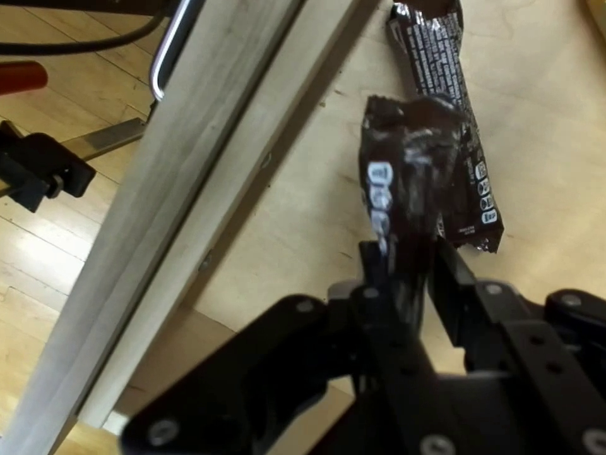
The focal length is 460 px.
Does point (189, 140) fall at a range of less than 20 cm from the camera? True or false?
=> True.
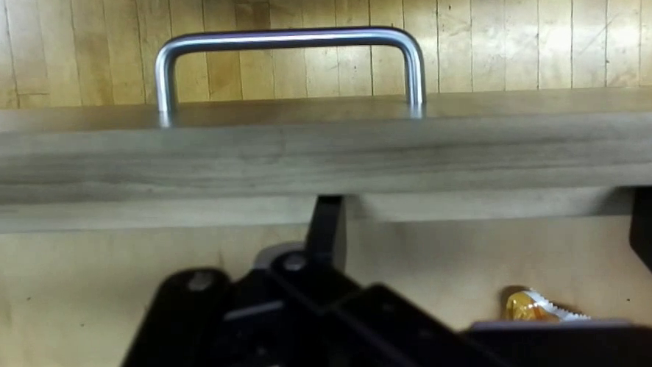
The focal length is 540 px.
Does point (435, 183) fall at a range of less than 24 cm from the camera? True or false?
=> True.
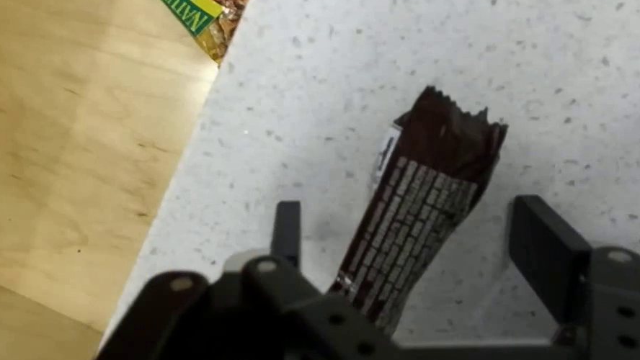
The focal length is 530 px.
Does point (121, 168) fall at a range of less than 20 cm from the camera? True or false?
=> False.
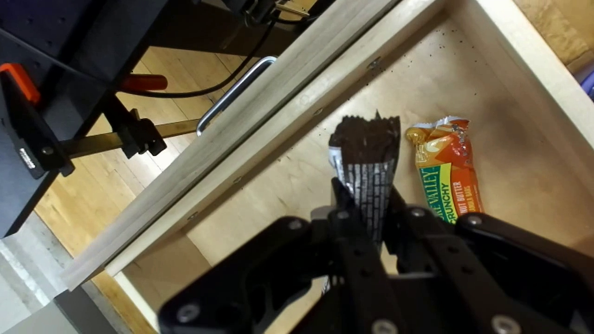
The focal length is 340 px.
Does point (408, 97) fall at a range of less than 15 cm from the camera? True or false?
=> False.
